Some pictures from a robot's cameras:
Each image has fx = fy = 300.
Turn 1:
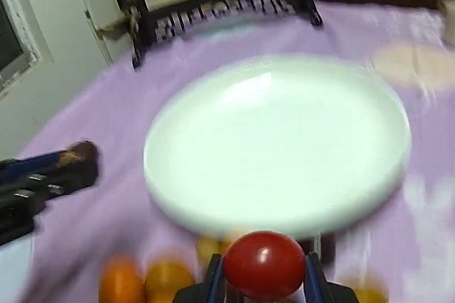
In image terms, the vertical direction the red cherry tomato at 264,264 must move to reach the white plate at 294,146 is up.
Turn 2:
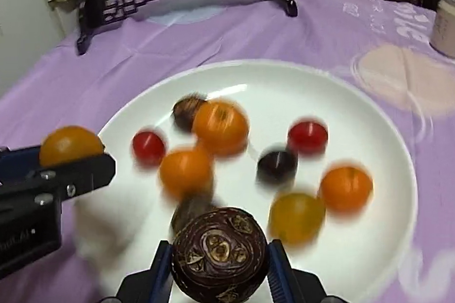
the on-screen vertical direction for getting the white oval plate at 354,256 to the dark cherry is up
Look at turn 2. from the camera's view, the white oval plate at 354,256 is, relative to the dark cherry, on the right.
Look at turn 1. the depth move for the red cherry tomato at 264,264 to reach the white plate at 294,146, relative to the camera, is farther
